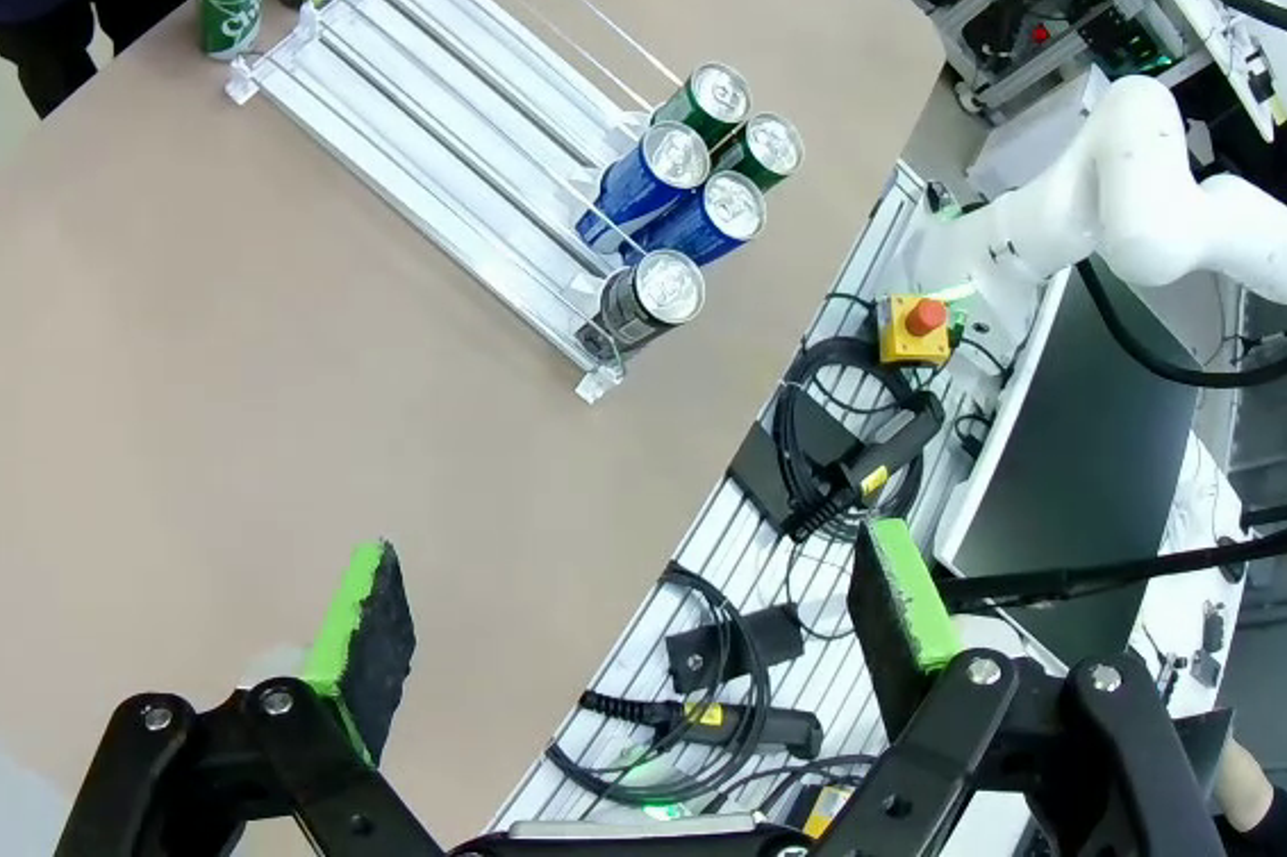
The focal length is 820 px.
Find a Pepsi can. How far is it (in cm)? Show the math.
Position in the image: (717, 219)
Endpoints: (686, 201), (726, 253)
Size in the image = sqrt((726 - 686)**2 + (253 - 201)**2) = 66 px
True size ~ 4.6 cm
Depth = focal length * true size / size in the image = 820 * 4.6 / 66 = 57.2 cm
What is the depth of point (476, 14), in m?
0.689
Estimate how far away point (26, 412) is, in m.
0.480
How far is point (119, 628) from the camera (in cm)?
46.9
